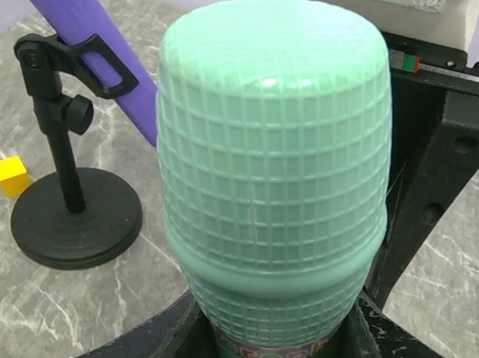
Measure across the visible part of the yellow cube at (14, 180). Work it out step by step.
True size ≈ 3.5 cm
Endpoints: (3, 158), (21, 193)
Size in pixels = √((21 - 3)² + (193 - 158)²) = 39 px
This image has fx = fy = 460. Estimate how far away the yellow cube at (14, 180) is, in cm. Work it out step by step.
Depth = focal length · true size / size in pixels = 460 · 3.5 / 39 = 41.3 cm
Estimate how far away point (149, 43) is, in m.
0.632
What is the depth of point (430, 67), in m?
0.149
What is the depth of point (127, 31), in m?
0.638
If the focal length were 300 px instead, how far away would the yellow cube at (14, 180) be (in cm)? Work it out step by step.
Depth = focal length · true size / size in pixels = 300 · 3.5 / 39 = 26.9 cm
